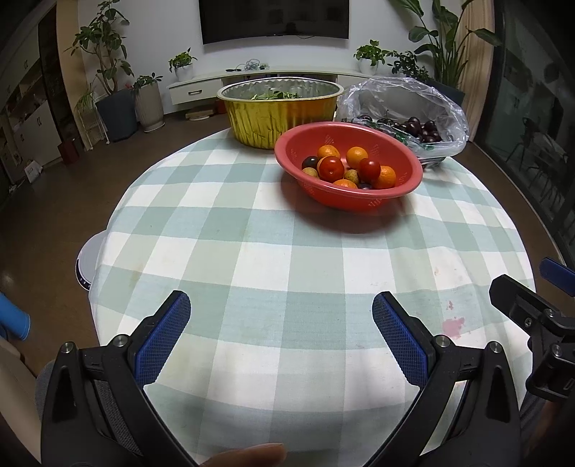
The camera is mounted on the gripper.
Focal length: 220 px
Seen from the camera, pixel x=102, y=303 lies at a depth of 17.9 cm.
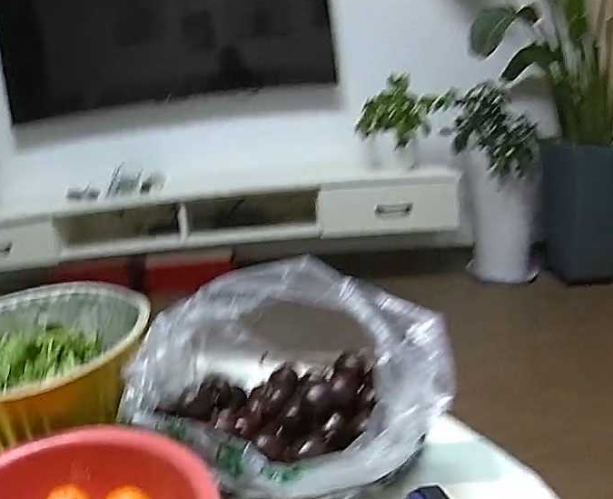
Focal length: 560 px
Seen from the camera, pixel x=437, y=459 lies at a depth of 42.1 cm.
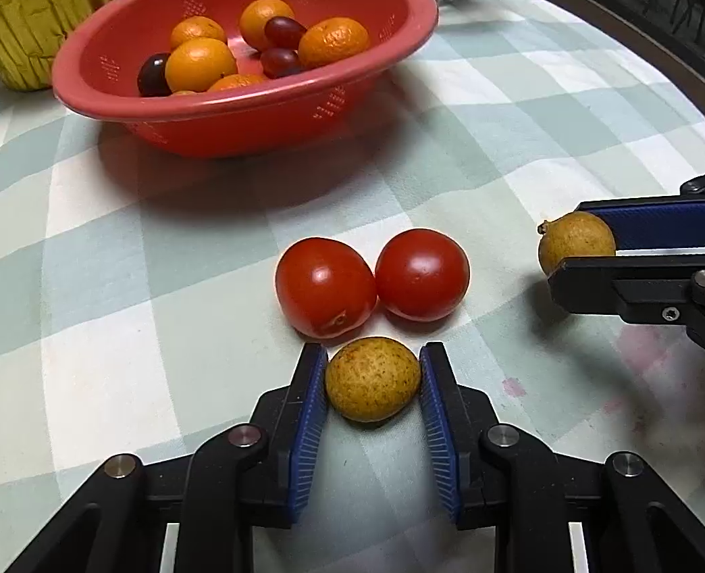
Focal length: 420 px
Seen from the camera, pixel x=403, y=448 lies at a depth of 12.2 cm.
